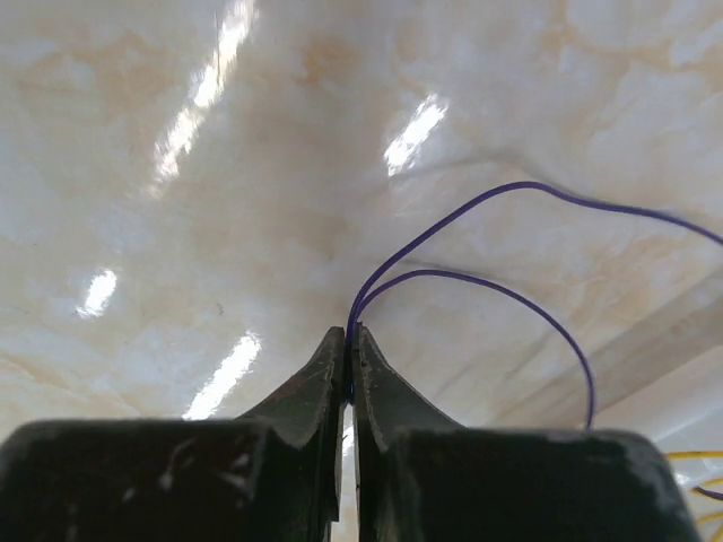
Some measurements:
1. The spot at pixel (72,158) is it farther from camera than the spot at pixel (708,391)?
[a] No [b] Yes
a
2. Is the spot at pixel (29,364) or is the spot at pixel (397,42) the farther one from the camera?
[a] the spot at pixel (29,364) [b] the spot at pixel (397,42)
a
3. Of the spot at pixel (610,398) and the spot at pixel (674,206), which lies nearer to the camera?
[a] the spot at pixel (610,398) [b] the spot at pixel (674,206)
b
4. What depth does the camera see the spot at pixel (323,80) at?
[a] 0.114 metres [b] 0.174 metres [c] 0.264 metres [d] 0.075 metres
a
5. Kindly provide the distance between the spot at pixel (674,206) and the spot at pixel (323,80).
[a] 0.048 metres [b] 0.030 metres [c] 0.075 metres [d] 0.119 metres
d
6. how far between the spot at pixel (397,42) and the spot at pixel (708,391)
[a] 0.152 metres [b] 0.404 metres [c] 0.248 metres
a
